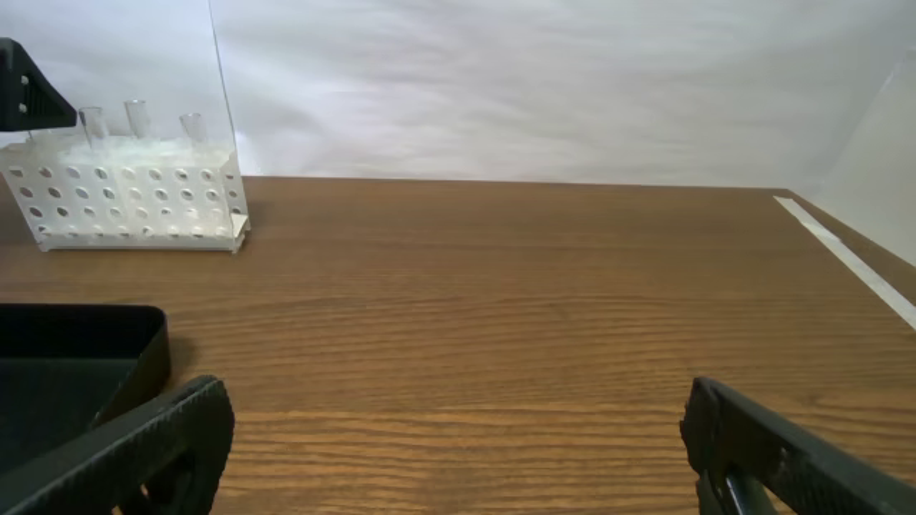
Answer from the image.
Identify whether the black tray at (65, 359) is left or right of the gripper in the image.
left
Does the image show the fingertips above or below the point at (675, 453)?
Above.
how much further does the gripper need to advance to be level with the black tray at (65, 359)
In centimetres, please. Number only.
14.2
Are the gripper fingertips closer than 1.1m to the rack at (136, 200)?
Yes.
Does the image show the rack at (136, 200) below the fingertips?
No.
